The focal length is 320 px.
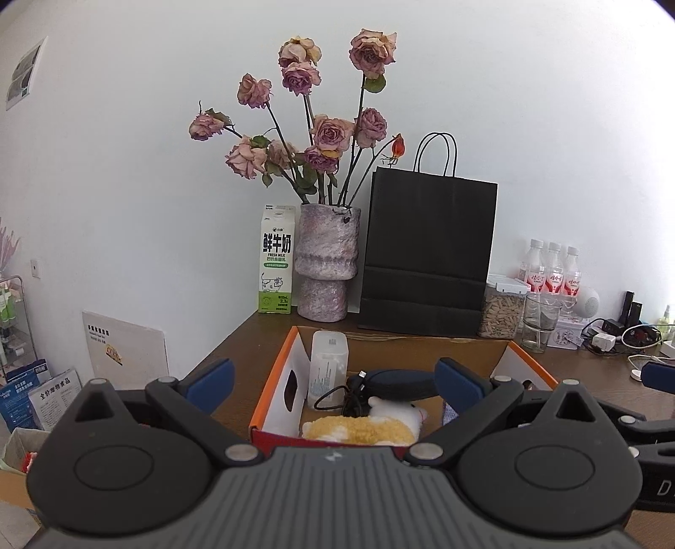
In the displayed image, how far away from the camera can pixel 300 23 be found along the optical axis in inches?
24.34

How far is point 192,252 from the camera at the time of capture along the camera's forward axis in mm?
792

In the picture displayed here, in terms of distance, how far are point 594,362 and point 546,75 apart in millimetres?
732

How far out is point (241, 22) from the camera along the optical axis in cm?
62.8

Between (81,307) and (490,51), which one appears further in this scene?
(81,307)

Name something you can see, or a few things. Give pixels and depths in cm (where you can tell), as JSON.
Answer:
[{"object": "milk carton", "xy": [275, 260], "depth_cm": 66.4}, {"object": "yellow-and-white plush toy", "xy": [363, 429], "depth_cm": 25.3}, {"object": "white bottle", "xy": [327, 368], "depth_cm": 34.0}, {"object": "open cardboard box", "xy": [276, 382], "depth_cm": 29.7}, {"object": "black paper bag", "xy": [428, 254], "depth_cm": 61.1}, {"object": "cable", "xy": [352, 403]}]

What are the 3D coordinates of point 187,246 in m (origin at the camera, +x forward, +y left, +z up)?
(0.790, 0.402, 0.098)

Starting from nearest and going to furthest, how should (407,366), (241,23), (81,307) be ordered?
(407,366), (241,23), (81,307)

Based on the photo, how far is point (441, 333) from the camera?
0.632 metres

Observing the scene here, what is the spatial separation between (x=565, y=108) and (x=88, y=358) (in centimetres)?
182.1

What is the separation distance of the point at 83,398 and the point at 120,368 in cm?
114.4

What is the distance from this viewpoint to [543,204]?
2.126ft

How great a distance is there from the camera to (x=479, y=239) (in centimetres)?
58.1

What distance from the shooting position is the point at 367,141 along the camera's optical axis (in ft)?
1.713

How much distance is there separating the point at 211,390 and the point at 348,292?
605mm

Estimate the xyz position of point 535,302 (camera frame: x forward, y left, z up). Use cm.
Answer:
(56.7, -41.9, -4.2)

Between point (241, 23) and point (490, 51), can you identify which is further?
point (241, 23)

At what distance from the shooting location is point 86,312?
0.900m
